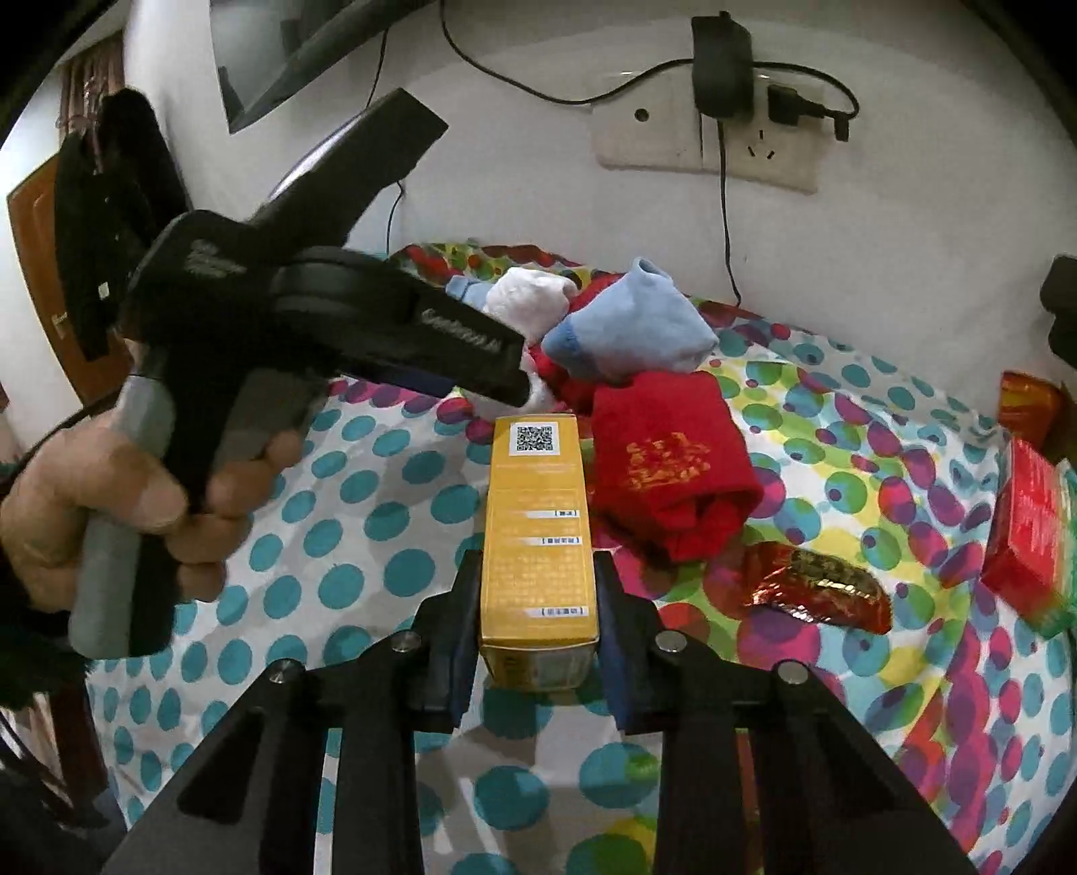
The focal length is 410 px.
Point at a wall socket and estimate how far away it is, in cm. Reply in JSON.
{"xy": [652, 126], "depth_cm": 21.9}
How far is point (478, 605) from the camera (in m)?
0.095
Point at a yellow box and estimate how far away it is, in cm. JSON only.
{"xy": [540, 609], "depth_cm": 9.1}
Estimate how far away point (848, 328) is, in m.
0.234
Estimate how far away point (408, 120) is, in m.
0.101
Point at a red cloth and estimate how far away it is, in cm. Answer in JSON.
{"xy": [674, 475], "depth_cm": 13.7}
